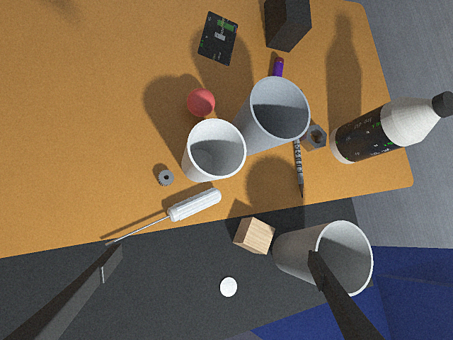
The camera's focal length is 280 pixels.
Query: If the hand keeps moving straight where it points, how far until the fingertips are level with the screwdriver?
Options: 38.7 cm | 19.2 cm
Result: 19.2 cm
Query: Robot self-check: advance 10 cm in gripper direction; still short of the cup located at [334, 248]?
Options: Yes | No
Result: Yes
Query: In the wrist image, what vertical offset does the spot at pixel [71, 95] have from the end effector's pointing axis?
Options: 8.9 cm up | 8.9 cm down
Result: 8.9 cm up
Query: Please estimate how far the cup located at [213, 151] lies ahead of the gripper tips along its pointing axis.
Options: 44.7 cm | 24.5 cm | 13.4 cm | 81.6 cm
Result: 24.5 cm
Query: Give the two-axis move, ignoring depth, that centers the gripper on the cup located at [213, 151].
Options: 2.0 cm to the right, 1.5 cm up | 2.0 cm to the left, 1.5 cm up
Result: 2.0 cm to the left, 1.5 cm up
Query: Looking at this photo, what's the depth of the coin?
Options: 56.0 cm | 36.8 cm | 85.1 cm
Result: 36.8 cm
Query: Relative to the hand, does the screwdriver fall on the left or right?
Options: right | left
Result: left
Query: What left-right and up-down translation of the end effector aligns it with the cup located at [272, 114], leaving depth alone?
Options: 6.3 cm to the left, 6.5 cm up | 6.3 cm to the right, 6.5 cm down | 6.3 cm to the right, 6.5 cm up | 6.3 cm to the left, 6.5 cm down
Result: 6.3 cm to the right, 6.5 cm up
